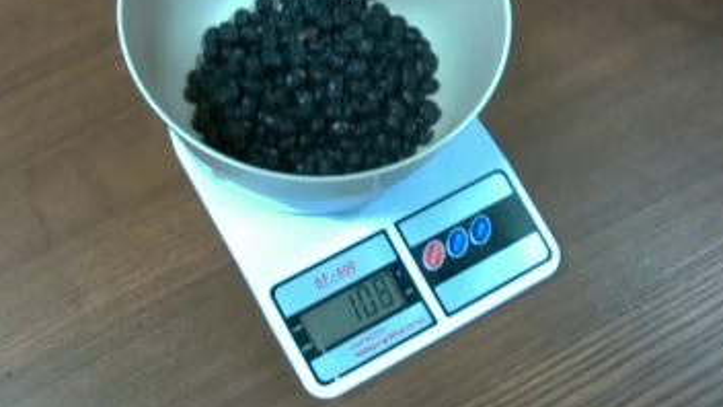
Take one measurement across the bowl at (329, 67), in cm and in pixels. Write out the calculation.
True size ≈ 15.7 cm
Edges: (128, 67), (504, 67)
Size in the image = 504 − 128 = 376 px
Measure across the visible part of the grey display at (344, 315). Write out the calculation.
True size ≈ 5.0 cm
Edges: (311, 334), (397, 286)
Size in the image = √((397 − 311)² + (334 − 286)²) = 98 px
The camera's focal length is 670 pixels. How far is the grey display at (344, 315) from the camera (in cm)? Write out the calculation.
Depth = focal length × true size ÷ size in the image = 670 × 5.0 ÷ 98 = 34.2 cm
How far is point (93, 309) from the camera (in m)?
0.343
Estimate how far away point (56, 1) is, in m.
0.394
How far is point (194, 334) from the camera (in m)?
0.343
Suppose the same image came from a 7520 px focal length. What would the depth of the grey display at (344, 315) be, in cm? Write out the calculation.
Depth = focal length × true size ÷ size in the image = 7520 × 5.0 ÷ 98 = 383.7 cm
